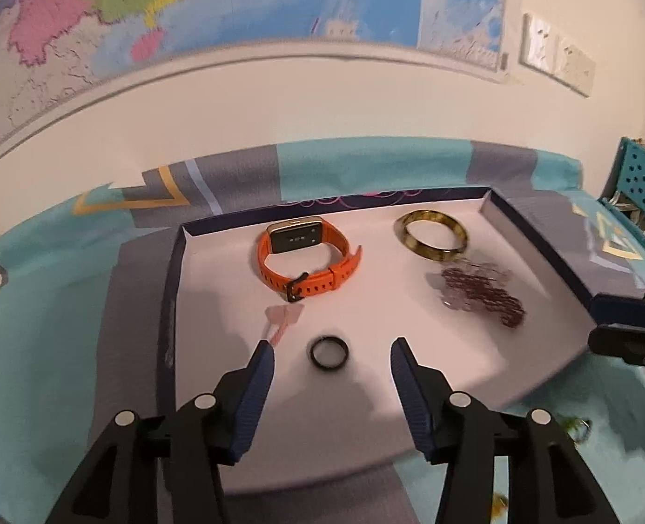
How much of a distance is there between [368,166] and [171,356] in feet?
0.88

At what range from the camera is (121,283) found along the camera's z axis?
19.2cm

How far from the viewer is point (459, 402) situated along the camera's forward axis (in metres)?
0.07

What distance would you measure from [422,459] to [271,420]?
8.2cm

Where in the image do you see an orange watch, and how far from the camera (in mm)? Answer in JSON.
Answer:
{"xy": [306, 262], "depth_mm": 212}

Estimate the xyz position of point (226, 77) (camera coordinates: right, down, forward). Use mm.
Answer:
(-92, -176, 220)

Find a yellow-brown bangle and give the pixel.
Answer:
(431, 235)

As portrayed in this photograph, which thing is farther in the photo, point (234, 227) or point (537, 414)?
point (234, 227)

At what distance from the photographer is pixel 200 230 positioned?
210mm

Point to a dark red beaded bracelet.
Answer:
(487,293)

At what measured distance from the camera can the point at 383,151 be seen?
0.984 feet

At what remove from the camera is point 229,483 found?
102 mm

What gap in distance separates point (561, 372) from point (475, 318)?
0.08 metres

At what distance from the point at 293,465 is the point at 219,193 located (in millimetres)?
253

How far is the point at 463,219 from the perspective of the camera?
0.26 meters

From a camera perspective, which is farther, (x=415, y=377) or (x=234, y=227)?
(x=234, y=227)

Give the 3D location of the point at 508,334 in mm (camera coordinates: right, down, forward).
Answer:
(130, 50, 165)

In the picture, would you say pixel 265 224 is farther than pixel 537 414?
Yes

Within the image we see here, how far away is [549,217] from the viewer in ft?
0.90

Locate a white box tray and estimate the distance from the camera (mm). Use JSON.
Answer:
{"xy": [189, 271], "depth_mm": 199}

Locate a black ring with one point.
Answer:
[327, 352]

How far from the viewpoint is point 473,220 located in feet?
0.85

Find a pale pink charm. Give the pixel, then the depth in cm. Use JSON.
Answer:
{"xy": [285, 320], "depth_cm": 17.2}
